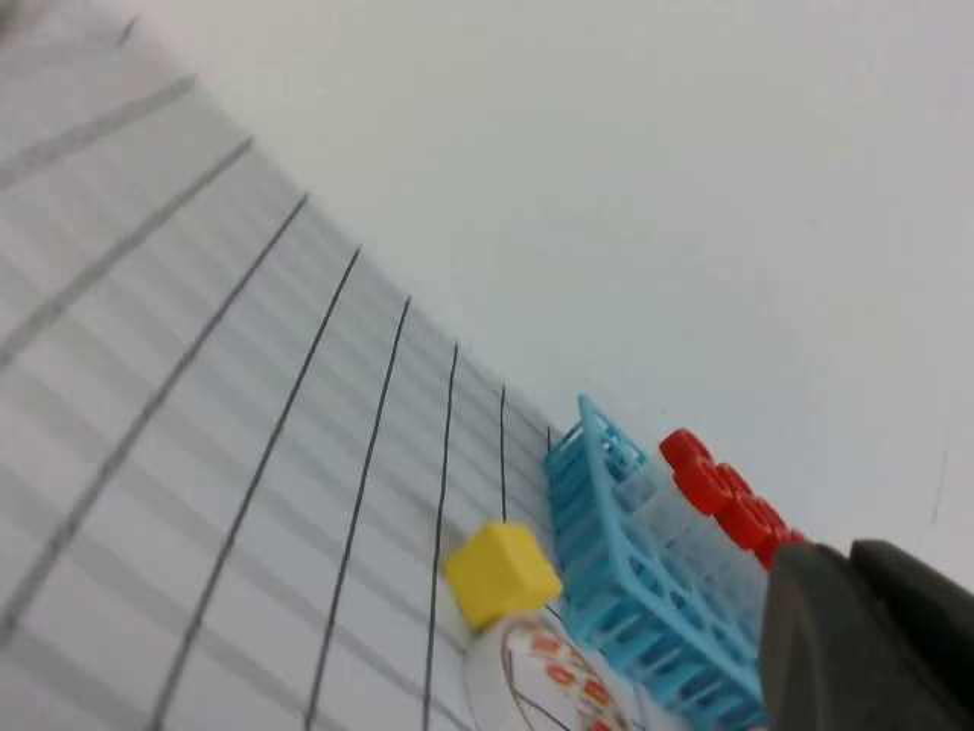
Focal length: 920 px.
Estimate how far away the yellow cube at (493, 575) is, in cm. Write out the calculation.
Actual size: about 4.7 cm
Edge pixels: (455, 595), (542, 551)
Apparent size = sqrt((542 - 455)^2 + (595 - 551)^2) = 97 px
Depth = focal length * actual size / apparent size = 920 * 4.7 / 97 = 44.6 cm
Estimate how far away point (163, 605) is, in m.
0.29
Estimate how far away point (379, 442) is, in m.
0.48
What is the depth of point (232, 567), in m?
0.32
